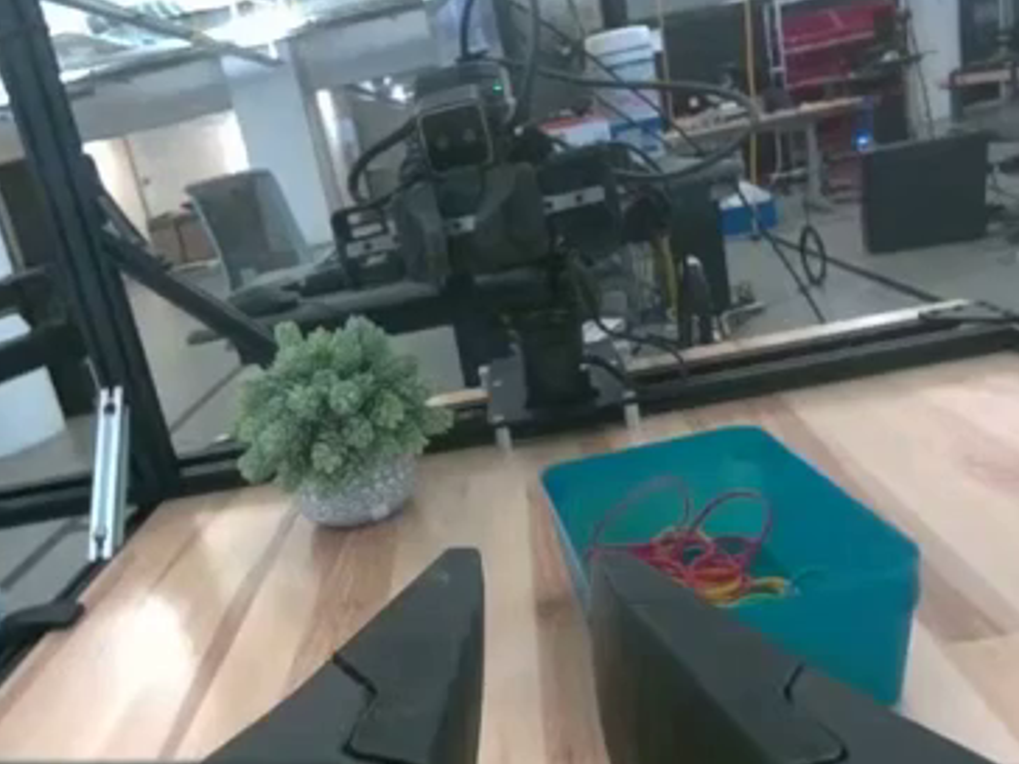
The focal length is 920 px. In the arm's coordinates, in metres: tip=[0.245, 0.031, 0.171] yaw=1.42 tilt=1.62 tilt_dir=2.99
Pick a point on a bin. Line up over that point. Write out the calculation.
Bin: pixel (743, 566)
Spot straight below the gripper: below the image
Gap right in the image ≈ 0.111 m
Gap up in the image ≈ 0.336 m
Image right, in the arm's axes = (cos(yaw), sin(yaw)) = (cos(1.42), sin(1.42)) = (0.150, 0.989)
Image up, in the arm's axes = (-sin(yaw), cos(yaw)) = (-0.989, 0.150)
Move = gap right × image right + gap up × image up = 0.111 × (0.150, 0.989) + 0.336 × (-0.989, 0.150) = (-0.316, 0.160) m
New position = tip + move = (0.245, 0.031) + (-0.316, 0.160) = (-0.071, 0.191) m
Distance to move = √((-0.316)² + 0.160²) = 0.354 m
Lined up before the move (within 0.02 m)? 0.354 ≥ 0.02, so no
